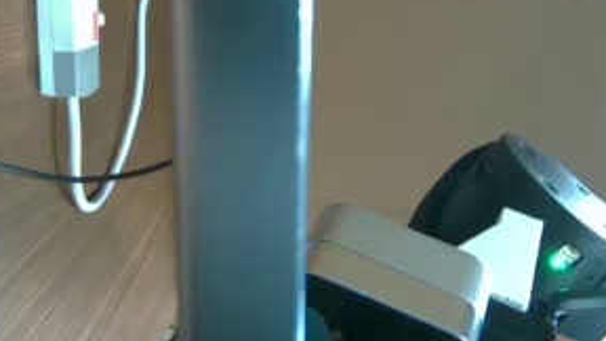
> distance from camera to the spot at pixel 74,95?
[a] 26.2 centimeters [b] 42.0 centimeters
b
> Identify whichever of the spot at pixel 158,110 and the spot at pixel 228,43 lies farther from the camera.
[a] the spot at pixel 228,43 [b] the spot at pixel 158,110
b
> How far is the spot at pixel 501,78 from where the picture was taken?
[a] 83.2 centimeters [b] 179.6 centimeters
a
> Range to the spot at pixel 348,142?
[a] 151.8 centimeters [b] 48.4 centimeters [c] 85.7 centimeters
c
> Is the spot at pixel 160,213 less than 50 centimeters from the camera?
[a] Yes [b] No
b
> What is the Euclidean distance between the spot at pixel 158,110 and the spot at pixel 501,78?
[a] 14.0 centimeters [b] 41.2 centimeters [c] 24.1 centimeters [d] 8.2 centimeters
b
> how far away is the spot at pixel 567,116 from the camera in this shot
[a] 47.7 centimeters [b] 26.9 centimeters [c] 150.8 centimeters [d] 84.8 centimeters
d
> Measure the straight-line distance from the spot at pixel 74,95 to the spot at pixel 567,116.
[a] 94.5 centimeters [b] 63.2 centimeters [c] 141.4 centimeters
b
